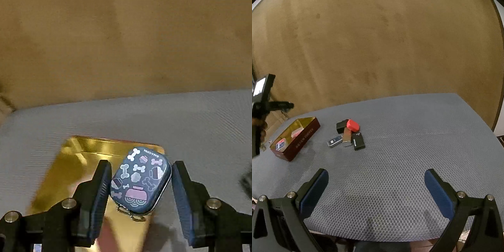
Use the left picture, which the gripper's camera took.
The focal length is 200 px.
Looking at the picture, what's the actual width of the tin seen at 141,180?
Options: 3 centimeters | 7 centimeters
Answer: 3 centimeters
